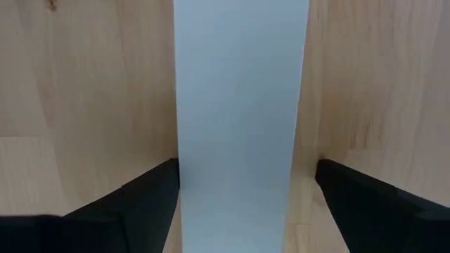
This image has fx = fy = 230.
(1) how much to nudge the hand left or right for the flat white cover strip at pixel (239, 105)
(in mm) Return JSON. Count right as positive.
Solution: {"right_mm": -6}
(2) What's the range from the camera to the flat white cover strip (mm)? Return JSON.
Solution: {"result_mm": 83}
